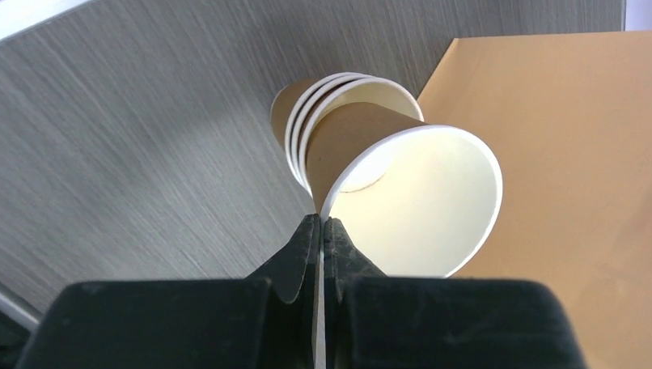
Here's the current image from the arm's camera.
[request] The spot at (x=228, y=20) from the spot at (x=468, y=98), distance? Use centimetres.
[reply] 21.1 cm
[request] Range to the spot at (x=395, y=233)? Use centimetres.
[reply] 19.3 cm
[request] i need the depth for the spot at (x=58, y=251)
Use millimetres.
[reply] 276 mm
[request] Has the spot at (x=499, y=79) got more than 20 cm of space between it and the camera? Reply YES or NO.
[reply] YES
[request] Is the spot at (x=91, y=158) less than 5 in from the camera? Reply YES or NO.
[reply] NO
